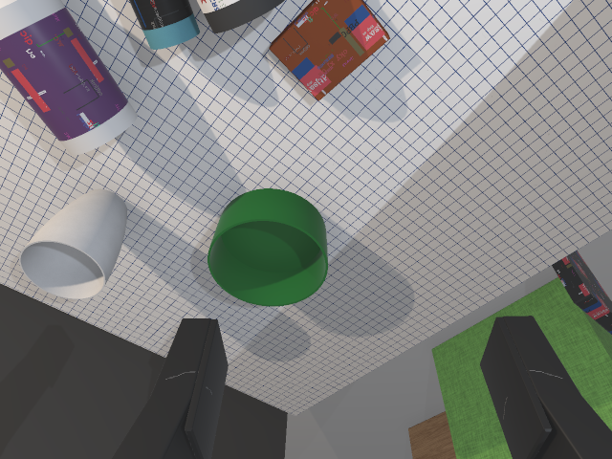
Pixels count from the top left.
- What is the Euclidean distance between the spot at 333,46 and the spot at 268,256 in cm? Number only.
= 26.4
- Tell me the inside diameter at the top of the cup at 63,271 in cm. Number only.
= 7.6
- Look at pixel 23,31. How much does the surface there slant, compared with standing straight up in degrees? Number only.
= 60
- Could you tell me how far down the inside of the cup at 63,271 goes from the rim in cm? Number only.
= 10.1
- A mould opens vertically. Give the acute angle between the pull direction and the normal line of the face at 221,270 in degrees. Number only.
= 89
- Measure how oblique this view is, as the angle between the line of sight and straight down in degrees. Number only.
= 39
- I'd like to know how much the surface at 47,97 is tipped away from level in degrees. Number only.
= 2
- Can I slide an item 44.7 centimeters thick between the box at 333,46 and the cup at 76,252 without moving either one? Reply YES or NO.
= NO
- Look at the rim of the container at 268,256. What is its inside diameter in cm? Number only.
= 12.6
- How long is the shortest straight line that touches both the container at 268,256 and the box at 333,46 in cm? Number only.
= 11.3
